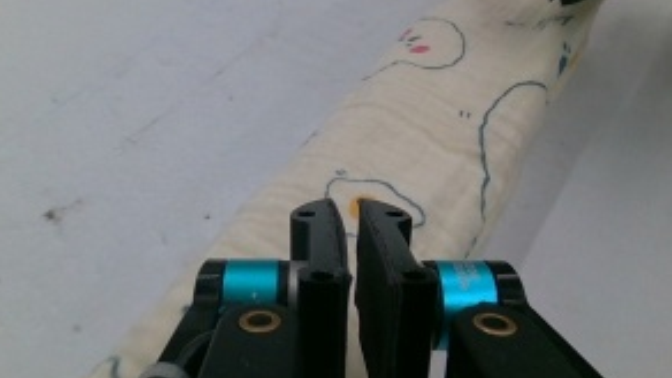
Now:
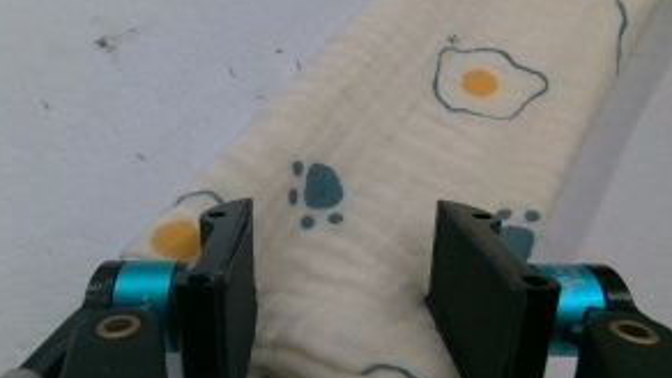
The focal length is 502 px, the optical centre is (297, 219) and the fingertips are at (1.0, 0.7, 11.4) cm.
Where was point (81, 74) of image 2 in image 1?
[29, 247]
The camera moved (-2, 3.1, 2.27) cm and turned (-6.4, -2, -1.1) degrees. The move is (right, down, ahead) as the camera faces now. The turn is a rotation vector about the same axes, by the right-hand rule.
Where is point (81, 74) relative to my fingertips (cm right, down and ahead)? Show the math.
In image 1: (29, 247)
Lens distortion: small
With the camera's turn undone = (29, 247) rotated by (6.4, 2, 1.1) degrees = (51, 186)
Parallax in y = 186 − 74 = 112 px
Pixels from centre = 186 − 219 = -33 px
Depth = (focal length × move down − pixels from centre × move ahead) / parallax = (502 × 3.1 − (-33) × 2.27) / 112 = (1556.2 − (-74.91)) / 112 = 1631.11 / 112 = 14.6 cm
Right of the camera = (x − centre x) × depth / focal length = (81 − 297) × 14.6 / 502 = -6.3 cm
Down from the camera = (y − centre y) × depth / focal length = (74 − 219) × 14.6 / 502 = -4.2 cm
Offset = (right, down, depth) − fingertips = (-6.3, -4.2, 14.6) − (1.0, 0.7, 11.4) = (-7.3, -4.9, 3.2) cm
Is that point where the fingertips would close? no
